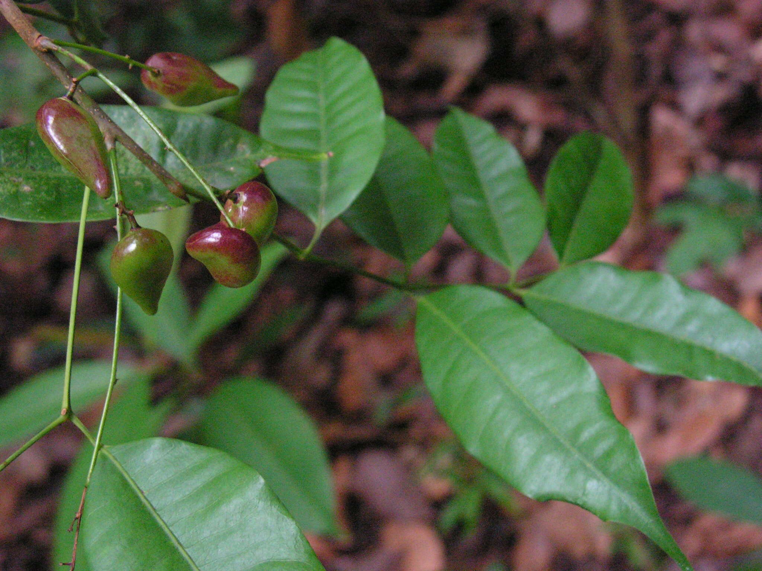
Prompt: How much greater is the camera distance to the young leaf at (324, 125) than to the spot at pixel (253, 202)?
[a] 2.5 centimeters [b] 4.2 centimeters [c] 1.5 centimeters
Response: b

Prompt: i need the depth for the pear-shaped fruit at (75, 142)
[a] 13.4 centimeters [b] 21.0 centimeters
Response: a

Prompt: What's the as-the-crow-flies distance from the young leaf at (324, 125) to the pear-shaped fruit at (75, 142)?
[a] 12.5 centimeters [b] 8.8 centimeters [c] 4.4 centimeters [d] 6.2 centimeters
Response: d

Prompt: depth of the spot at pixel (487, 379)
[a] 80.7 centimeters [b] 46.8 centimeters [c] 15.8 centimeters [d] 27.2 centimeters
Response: c

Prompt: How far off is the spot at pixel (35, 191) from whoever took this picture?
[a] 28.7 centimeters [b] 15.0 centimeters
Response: b

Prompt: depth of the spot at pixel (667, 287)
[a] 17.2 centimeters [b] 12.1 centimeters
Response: a

